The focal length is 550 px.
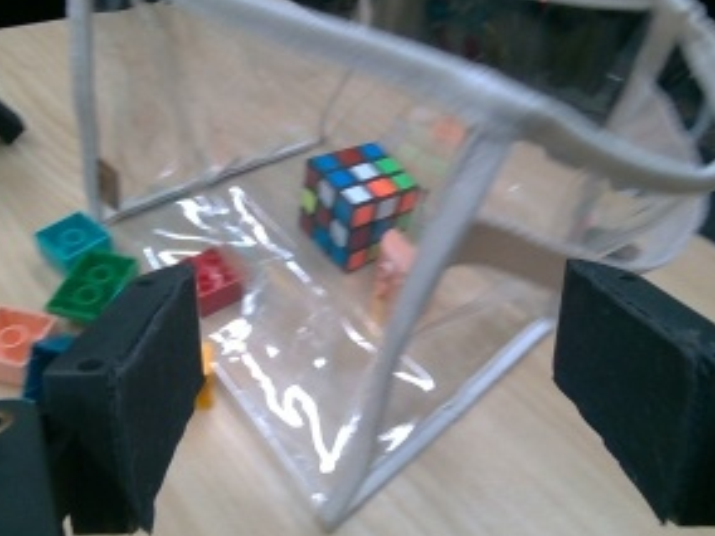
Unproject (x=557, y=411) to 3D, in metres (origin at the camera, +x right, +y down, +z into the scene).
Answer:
(0.114, 0.082, 0.319)

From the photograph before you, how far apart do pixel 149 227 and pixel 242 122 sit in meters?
0.15

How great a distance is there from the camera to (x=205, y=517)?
244mm

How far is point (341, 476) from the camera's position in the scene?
8.90 inches

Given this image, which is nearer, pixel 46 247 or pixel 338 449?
pixel 338 449

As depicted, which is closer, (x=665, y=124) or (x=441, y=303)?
(x=665, y=124)

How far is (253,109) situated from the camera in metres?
0.49

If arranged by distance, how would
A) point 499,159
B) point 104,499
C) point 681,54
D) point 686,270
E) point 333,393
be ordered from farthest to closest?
point 686,270 → point 333,393 → point 681,54 → point 499,159 → point 104,499

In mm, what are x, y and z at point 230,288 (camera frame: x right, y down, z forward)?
(-75, 12, 320)

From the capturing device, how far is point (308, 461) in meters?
0.27

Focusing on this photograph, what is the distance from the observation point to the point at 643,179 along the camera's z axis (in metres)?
0.14

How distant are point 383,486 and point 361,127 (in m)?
0.33

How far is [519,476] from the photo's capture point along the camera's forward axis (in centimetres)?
28.6

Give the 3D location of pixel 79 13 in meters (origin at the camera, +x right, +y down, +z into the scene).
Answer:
(-0.134, -0.123, 0.255)

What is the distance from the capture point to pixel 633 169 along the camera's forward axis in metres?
0.14

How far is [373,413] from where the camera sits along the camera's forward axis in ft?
0.62

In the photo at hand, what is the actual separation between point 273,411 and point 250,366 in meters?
0.03

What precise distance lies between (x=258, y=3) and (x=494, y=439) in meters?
0.25

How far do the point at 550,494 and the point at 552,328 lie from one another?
0.11 meters

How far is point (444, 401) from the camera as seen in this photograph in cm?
30.9

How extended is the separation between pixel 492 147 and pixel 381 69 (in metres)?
0.03

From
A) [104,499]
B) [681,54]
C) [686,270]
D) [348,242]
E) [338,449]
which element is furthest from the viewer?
[686,270]
